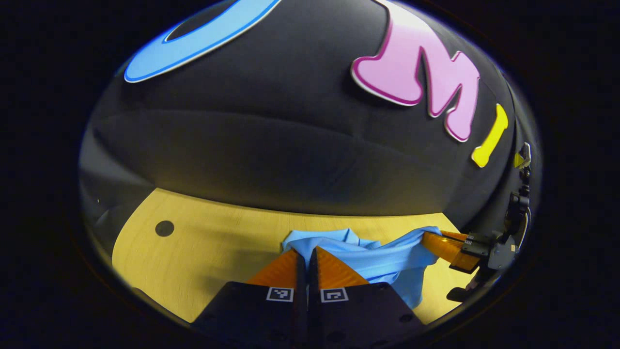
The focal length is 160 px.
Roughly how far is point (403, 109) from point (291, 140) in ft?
0.53

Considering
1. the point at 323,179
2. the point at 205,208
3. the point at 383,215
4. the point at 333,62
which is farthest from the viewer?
the point at 383,215

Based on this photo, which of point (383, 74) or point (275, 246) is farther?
point (275, 246)

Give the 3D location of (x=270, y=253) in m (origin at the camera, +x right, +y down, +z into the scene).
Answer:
(-0.081, 0.163, 0.259)

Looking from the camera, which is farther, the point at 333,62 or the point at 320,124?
the point at 320,124

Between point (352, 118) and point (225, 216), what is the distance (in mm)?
330

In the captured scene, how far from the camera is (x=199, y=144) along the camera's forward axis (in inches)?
6.85

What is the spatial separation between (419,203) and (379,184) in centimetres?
22.4

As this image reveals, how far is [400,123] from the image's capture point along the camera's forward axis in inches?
7.23

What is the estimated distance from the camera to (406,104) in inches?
6.26

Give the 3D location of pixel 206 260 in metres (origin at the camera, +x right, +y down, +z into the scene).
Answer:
(-0.194, 0.169, 0.193)

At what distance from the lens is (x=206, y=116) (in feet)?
0.47

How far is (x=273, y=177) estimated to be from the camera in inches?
9.69

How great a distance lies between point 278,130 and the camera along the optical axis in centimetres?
17.6

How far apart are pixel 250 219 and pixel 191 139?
228 mm

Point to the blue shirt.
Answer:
(382, 259)

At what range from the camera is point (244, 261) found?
22.8 cm

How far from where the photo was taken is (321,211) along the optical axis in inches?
13.96
